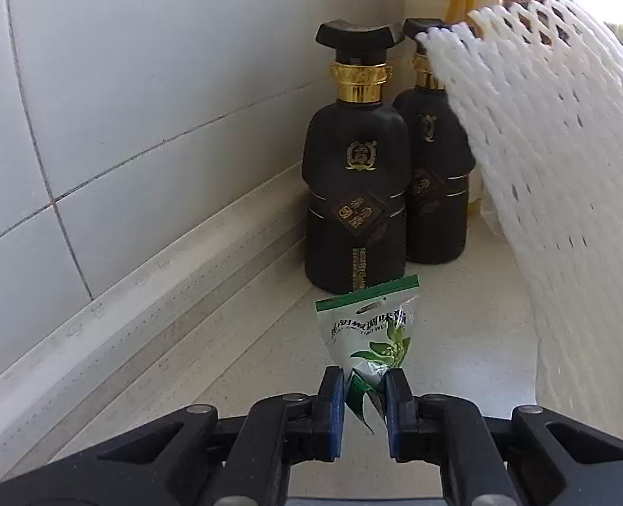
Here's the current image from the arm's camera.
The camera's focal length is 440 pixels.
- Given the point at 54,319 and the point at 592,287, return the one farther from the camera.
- The point at 54,319
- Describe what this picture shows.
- A gripper holds a small green and white packet above a pale counter, with black and gold bottles near a tiled wall and white foam netting on the right.
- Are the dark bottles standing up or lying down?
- Standing upright
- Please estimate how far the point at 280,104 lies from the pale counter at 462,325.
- 0.155m
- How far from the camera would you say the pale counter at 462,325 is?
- 0.222m
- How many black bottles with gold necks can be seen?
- There are two black bottles with gold necks.
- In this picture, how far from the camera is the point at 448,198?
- 0.245m
